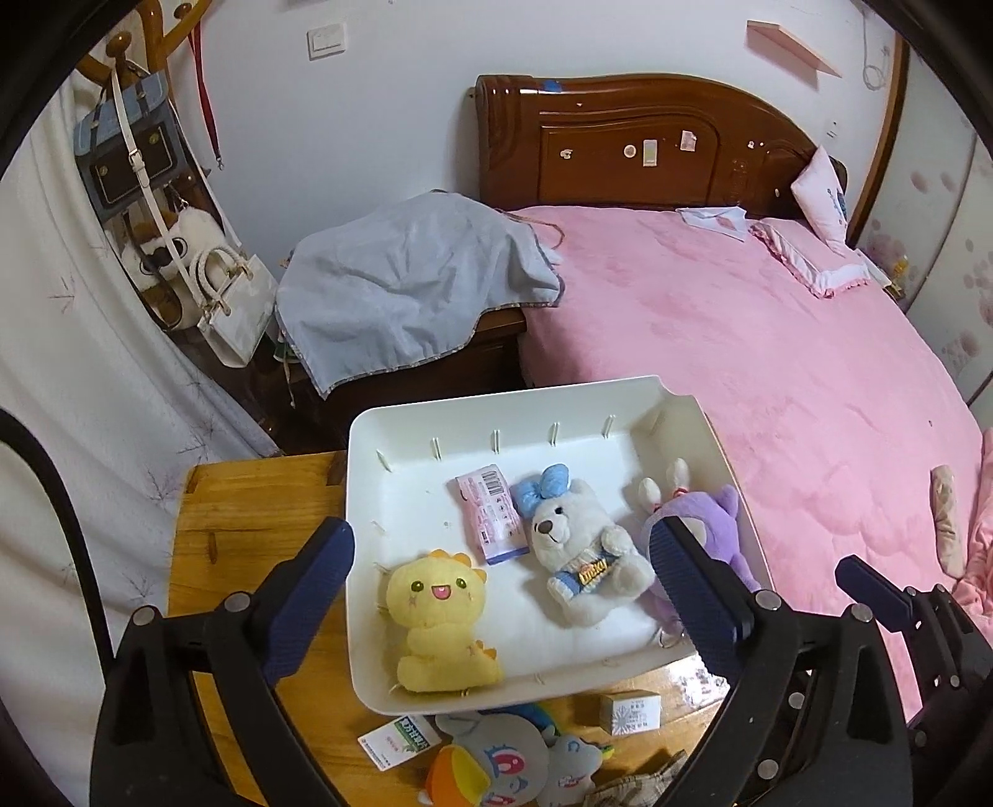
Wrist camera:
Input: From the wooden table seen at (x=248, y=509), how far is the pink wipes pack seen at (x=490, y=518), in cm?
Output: approx 26.9 centimetres
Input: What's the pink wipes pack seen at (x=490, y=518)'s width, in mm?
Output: 41 millimetres, roughly.
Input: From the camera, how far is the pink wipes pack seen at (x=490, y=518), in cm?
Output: It's about 32.2 centimetres away.
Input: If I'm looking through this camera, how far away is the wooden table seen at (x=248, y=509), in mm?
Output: The depth is 345 millimetres.
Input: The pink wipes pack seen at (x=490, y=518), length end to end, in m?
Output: 0.087 metres.
